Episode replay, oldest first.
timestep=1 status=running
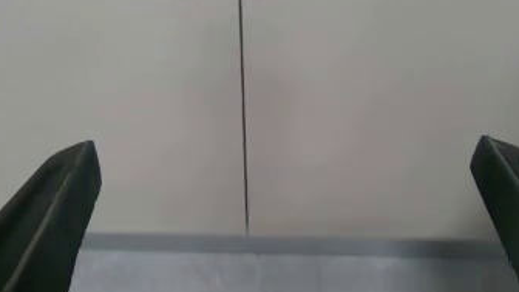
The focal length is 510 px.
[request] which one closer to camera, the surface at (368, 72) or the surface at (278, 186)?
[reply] surface at (368, 72)
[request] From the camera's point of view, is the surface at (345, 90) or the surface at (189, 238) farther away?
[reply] surface at (189, 238)
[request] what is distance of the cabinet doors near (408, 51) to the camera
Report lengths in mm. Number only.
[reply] 592
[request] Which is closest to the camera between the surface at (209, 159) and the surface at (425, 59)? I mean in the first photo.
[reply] surface at (425, 59)
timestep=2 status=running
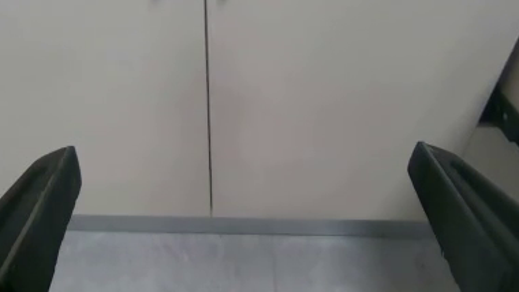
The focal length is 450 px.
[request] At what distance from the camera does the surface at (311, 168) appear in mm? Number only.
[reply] 772
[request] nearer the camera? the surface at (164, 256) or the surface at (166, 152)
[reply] surface at (166, 152)
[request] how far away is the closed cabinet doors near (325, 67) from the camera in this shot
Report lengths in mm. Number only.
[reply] 645
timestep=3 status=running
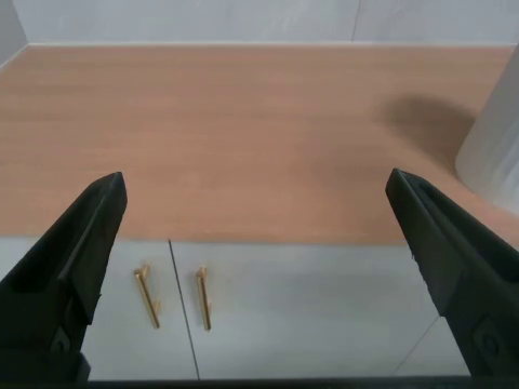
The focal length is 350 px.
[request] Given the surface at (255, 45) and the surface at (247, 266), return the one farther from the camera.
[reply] surface at (255, 45)
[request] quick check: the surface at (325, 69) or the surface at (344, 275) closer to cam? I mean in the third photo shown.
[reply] surface at (344, 275)
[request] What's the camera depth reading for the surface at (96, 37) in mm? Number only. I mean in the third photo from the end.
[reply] 586
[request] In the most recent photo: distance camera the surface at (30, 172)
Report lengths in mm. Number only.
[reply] 463
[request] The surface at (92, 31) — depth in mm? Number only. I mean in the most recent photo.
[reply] 812
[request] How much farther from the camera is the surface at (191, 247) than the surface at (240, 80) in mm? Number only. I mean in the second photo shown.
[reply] 271
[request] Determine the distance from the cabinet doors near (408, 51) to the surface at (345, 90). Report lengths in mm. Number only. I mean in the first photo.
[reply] 87
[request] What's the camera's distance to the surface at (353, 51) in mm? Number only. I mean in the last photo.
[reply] 855
